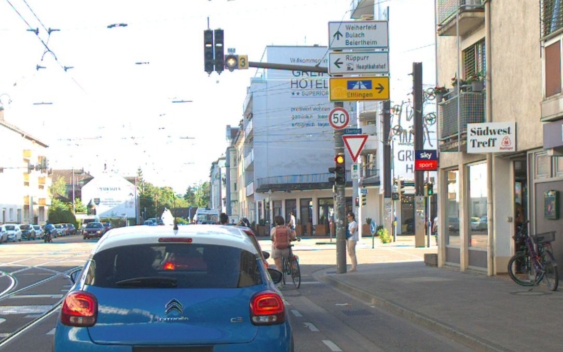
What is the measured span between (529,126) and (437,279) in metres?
3.74

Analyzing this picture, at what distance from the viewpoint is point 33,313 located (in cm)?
1373

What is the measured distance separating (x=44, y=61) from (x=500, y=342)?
14647mm

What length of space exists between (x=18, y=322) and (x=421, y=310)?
622 centimetres

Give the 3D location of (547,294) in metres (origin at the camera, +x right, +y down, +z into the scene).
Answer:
(4.61, 1.95, 14.54)

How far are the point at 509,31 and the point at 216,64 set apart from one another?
827 cm

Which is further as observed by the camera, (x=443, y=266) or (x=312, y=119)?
(x=312, y=119)

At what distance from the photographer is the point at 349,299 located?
16533 mm

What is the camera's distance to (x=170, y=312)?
18.0ft

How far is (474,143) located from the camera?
18055 millimetres

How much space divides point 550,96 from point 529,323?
5.05 metres

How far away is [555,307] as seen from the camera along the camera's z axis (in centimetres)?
1261

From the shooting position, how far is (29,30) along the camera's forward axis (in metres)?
18.1

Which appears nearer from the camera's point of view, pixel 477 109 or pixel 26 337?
pixel 26 337

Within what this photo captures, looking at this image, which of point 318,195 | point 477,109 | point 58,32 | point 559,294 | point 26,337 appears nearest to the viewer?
point 26,337

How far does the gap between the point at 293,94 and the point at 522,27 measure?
57.4m

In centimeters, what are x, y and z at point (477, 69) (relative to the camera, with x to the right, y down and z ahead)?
(474, -245, 2051)

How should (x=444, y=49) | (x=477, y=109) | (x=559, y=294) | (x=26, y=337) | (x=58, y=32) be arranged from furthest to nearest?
(x=444, y=49) → (x=477, y=109) → (x=58, y=32) → (x=559, y=294) → (x=26, y=337)

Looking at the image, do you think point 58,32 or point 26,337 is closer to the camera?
point 26,337

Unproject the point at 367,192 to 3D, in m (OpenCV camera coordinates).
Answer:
(5.99, 1.10, 58.88)

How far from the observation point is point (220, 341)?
18.0 ft

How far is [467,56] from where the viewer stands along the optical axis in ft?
69.9

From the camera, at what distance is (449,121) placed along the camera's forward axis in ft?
67.3
